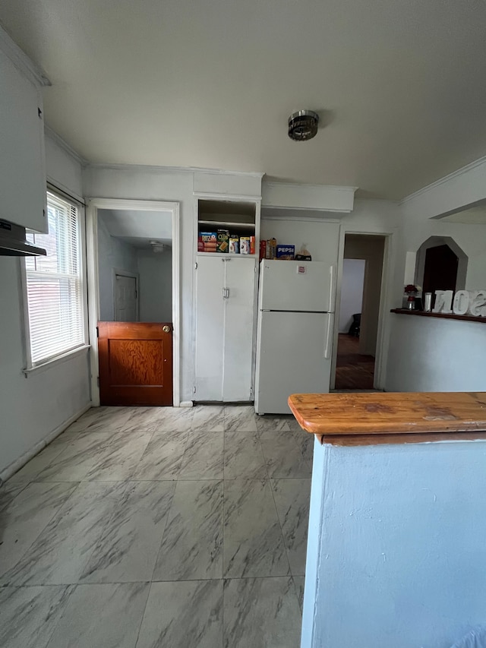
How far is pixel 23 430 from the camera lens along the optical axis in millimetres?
1760

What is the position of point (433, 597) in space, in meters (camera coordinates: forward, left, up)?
(0.64, -0.49, -0.70)

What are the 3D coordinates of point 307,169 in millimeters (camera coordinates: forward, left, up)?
(2348, -611, 1459)

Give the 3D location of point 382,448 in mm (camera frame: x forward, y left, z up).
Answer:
(562, -314, -281)

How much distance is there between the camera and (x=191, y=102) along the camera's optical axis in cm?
156

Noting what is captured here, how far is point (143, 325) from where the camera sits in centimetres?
262

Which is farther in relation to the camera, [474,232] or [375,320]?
[375,320]

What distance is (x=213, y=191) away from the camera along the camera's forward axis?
2.50 metres

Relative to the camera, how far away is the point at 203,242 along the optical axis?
2.55 m

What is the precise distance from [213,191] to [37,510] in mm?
2768

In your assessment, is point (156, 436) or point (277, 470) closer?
point (277, 470)

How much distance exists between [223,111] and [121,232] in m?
1.62

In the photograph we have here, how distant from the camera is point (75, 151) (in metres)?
2.22

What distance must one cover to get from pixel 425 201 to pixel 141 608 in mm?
3862

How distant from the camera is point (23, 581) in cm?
108

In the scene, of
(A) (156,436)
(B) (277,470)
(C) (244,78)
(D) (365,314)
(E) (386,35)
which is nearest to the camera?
(E) (386,35)

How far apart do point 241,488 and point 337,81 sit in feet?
8.11

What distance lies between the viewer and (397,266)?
311 cm

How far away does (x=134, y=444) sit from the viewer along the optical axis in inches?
80.4

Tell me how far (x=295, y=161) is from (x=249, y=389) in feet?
7.42

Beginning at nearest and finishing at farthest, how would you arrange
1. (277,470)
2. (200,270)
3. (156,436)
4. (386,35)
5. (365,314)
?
1. (386,35)
2. (277,470)
3. (156,436)
4. (200,270)
5. (365,314)

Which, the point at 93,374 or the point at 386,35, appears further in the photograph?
the point at 93,374

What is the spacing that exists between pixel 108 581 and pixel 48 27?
2.52m
